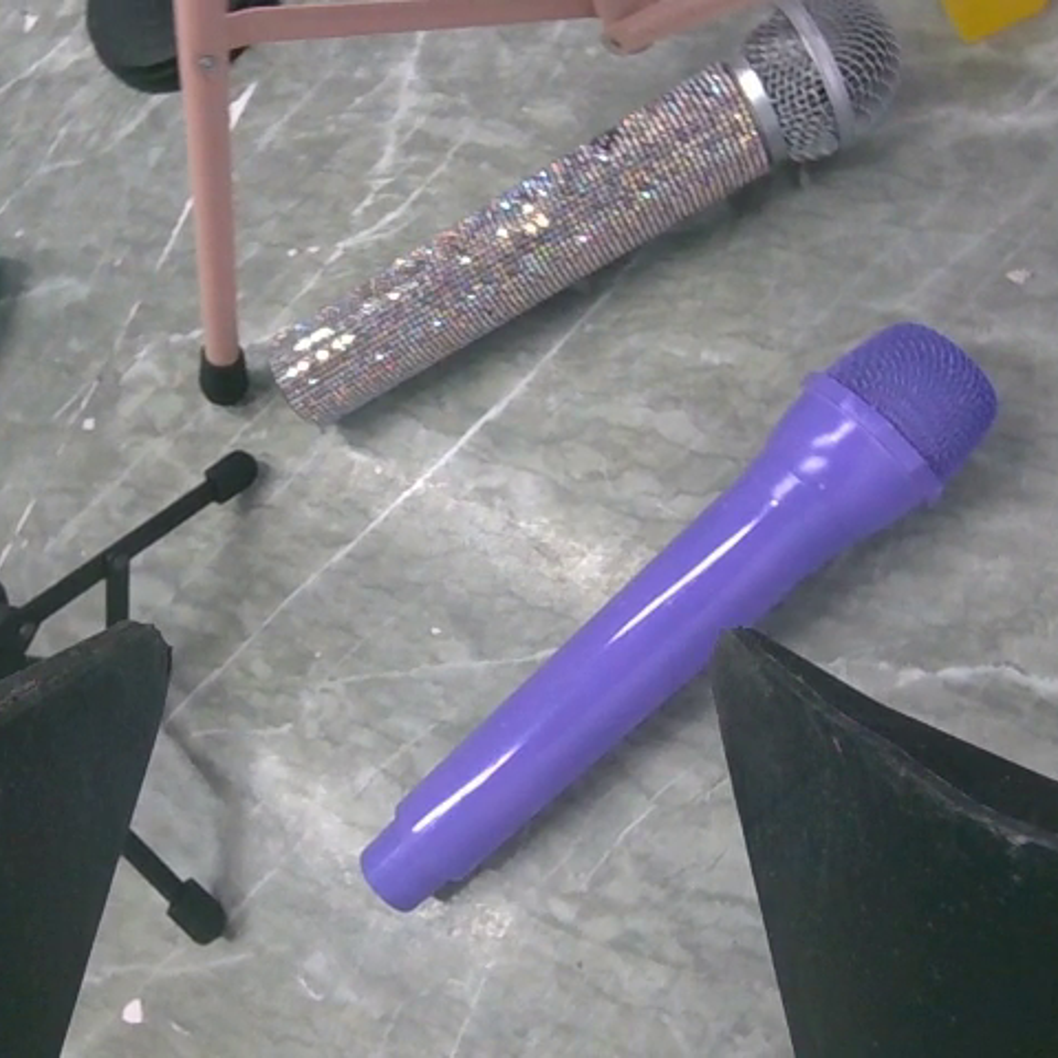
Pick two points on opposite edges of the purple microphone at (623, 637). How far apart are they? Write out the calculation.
Physical span ≈ 21.9 cm
Edge pixels: (383, 831), (969, 360)
Span in the image = √((969 - 383)² + (831 - 360)²) = 752 px
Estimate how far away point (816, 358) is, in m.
0.311
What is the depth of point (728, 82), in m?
0.298
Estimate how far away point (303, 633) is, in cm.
36.2
